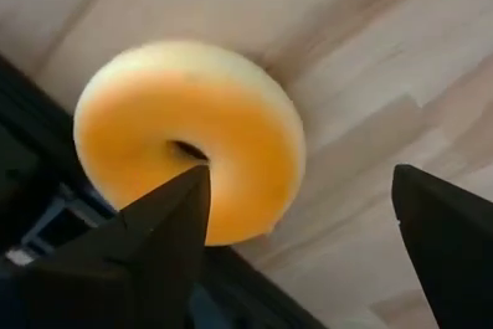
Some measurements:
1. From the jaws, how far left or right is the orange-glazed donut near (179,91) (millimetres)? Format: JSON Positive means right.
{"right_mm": -34}
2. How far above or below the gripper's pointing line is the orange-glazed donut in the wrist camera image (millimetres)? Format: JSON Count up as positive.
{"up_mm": 22}
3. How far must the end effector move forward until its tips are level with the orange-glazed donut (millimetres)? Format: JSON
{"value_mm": 10}
